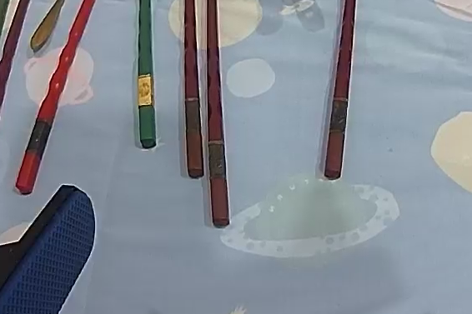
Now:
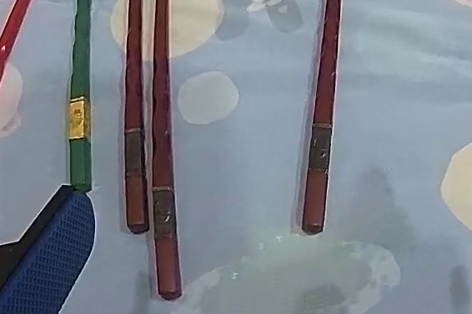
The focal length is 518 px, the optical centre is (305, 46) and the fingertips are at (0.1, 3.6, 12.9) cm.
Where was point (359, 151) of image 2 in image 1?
[368, 120]
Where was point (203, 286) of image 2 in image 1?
[247, 217]
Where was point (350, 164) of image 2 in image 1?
[361, 129]
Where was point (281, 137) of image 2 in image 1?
[308, 108]
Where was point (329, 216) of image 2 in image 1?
[345, 166]
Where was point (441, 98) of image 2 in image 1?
[432, 84]
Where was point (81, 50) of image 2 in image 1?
[145, 39]
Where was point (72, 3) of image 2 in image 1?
[135, 2]
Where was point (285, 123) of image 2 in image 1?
[311, 98]
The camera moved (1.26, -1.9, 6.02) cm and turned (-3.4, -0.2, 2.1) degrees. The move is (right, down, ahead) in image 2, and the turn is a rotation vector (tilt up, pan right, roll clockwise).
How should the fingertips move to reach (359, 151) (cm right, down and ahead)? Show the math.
Match in image 1: (368, 120)
Lens distortion: small
Corrected for the turn = (368, 120) rotated by (3.4, 0.2, -2.1) degrees = (372, 87)
Disparity in y = 87 - 151 = -64 px
Pixels from centre = 87 - 46 = 41 px
Depth = (focal length * move down - pixels from centre * move ahead) / disparity = (518 * (-1.9) - 41 * 6.02) / (-64) = (-984.2 - 246.82) / (-64) = -1231.02 / (-64) = 19.2 cm
Right of the camera = (x - centre x) * depth / focal length = (359 - 305) * 19.2 / 518 = 2.0 cm
Down from the camera = (y - centre y) * depth / focal length = (151 - 46) * 19.2 / 518 = 3.9 cm
Offset = (right, down, depth) - fingertips = (2.0, 3.9, 19.2) - (0.1, 3.6, 12.9) = (1.9, 0.3, 6.3) cm
Between the fingers? no
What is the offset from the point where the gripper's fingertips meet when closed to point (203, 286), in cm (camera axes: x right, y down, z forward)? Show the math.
Match in image 1: (247, 217)
Lens distortion: too large to triangulate
Depth ≈ 15.9 cm
Right of the camera ≈ -3.4 cm
Down from the camera ≈ 8.1 cm
Offset = (right, down, depth) - fingertips = (-3.4, 8.1, 15.9) - (0.1, 3.6, 12.9) = (-3.5, 4.5, 3.0) cm
Between the fingers? no
